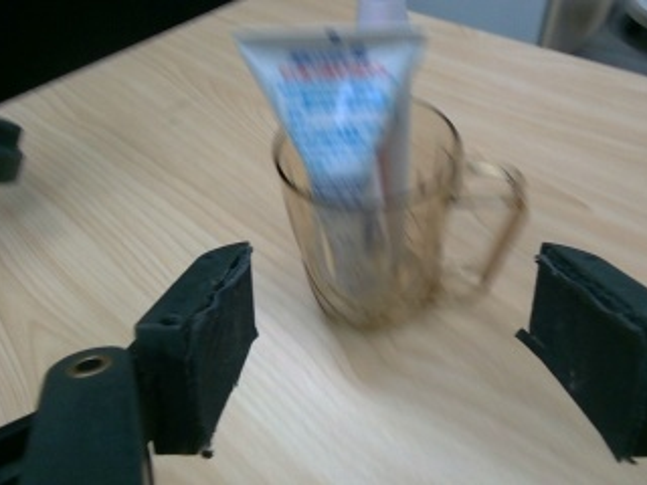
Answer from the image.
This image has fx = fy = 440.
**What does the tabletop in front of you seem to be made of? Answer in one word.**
Wood

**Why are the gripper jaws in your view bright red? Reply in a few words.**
They aren't red; they're black.

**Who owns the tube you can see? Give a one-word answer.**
Unknown

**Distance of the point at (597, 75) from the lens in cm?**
37.4 centimeters

